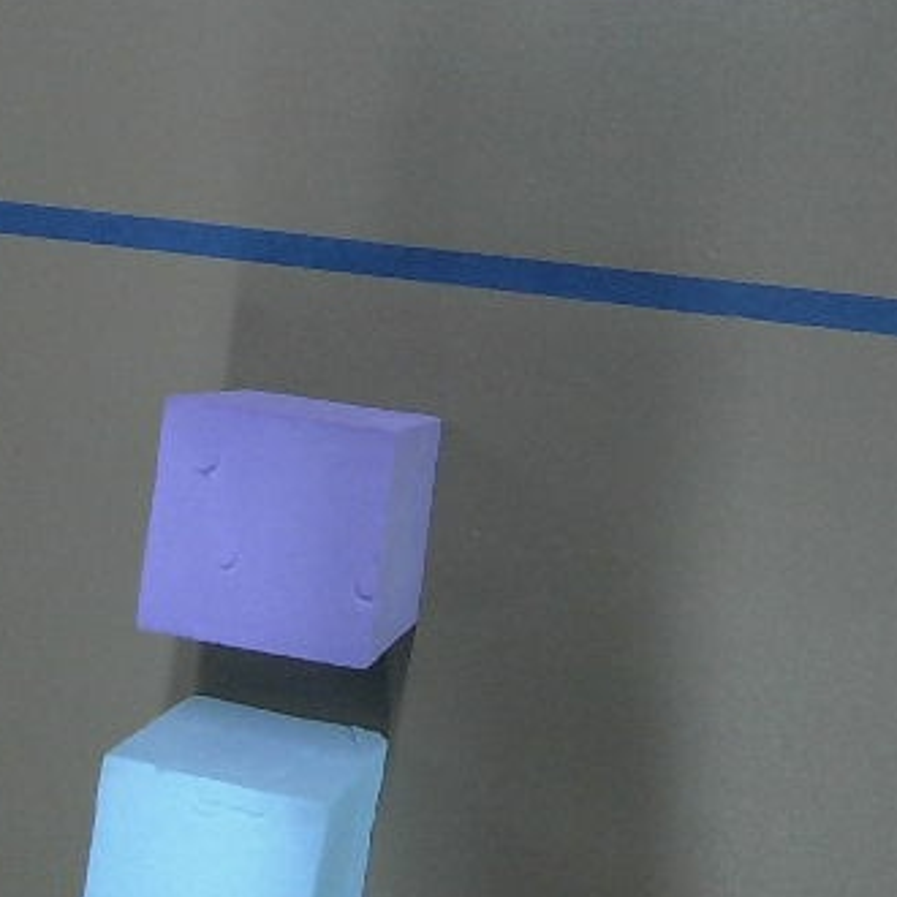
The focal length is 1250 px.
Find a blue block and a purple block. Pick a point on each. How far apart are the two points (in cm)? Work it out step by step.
Blue block: pixel (221, 852), depth ≈ 31.3 cm
Purple block: pixel (289, 525), depth ≈ 31.4 cm
Difference across the image ≈ 8.3 cm
Depth difference = 31.4 − 31.3 = 0.1 cm
Distance = √(difference across the image² + depth difference²) = √(8.3² + 0.1²) = 8.3 cm
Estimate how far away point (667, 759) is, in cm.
35.8
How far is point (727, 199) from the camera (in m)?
0.356
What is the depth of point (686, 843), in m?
0.357
